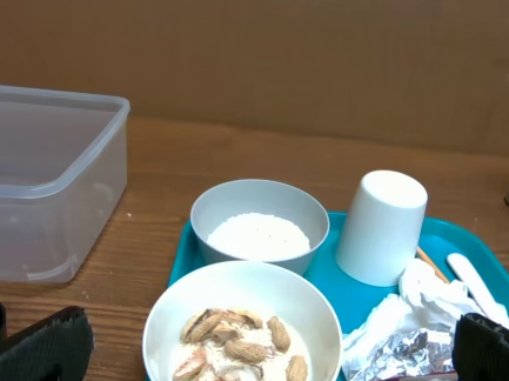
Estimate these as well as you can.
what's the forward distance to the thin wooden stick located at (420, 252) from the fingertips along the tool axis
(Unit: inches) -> 9.0 inches more.
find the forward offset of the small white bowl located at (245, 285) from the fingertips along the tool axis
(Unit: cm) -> Roughly 15.3 centimeters.
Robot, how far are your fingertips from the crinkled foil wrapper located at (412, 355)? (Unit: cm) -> I estimate 19.3 centimeters.
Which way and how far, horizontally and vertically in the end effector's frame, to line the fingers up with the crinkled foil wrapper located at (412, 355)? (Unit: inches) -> Shift 3.6 inches to the right and 5.2 inches down.
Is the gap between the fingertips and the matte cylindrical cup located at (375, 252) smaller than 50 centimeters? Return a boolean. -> True
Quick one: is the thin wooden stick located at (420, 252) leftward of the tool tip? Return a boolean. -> False
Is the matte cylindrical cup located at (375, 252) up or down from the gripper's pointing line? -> It's down in the gripper's frame.
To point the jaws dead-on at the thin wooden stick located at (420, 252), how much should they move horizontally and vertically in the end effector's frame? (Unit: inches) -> Aligning the claw with the thin wooden stick located at (420, 252) in the gripper frame takes 5.4 inches to the right and 5.4 inches down.
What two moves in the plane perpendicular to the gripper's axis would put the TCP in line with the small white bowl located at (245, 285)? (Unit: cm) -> Aligning the claw with the small white bowl located at (245, 285) in the gripper's own frame takes 2.1 centimeters to the left and 11.3 centimeters down.
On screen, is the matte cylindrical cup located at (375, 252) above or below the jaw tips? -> The matte cylindrical cup located at (375, 252) appears above the jaw tips in the image.
